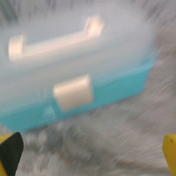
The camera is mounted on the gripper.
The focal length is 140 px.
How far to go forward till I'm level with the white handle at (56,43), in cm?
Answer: About 12.0 cm, forward only.
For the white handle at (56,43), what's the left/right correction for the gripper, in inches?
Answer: Estimate: 1.7 in left.
